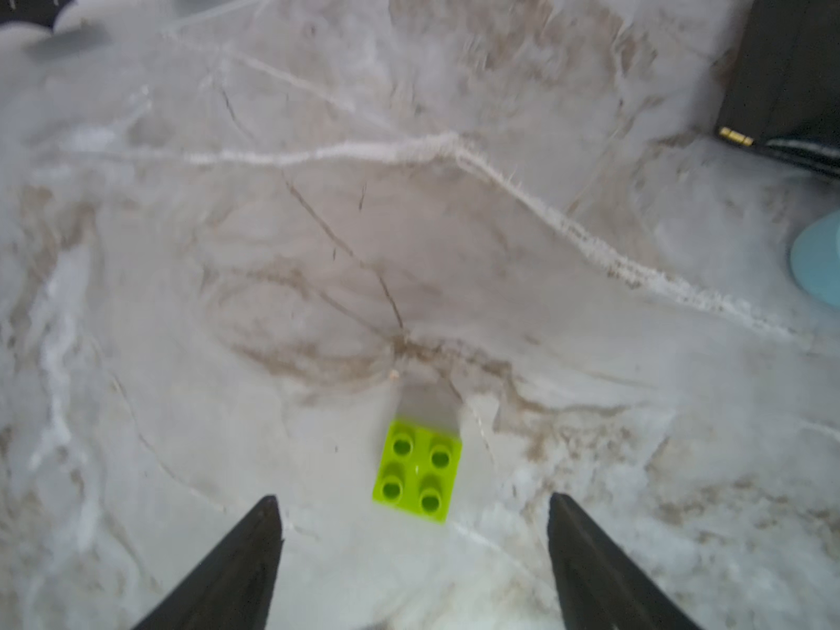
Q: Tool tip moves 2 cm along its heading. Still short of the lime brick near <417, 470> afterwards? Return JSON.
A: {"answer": true}
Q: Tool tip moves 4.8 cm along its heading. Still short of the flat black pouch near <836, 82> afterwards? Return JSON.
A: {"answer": true}
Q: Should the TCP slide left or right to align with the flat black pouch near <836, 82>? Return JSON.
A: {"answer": "right"}
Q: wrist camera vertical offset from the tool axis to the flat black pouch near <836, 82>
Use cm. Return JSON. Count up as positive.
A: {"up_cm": 10.3}
